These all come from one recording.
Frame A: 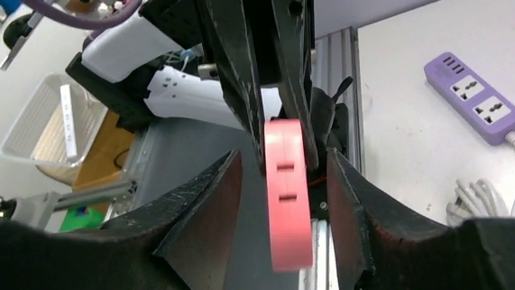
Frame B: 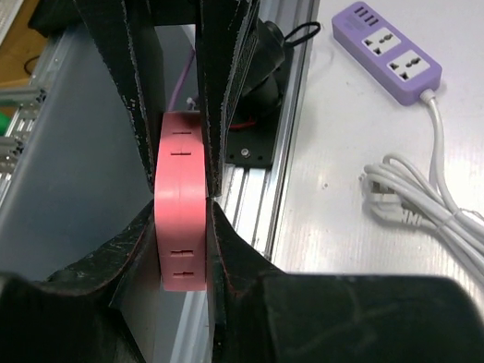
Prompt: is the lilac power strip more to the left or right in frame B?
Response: Right

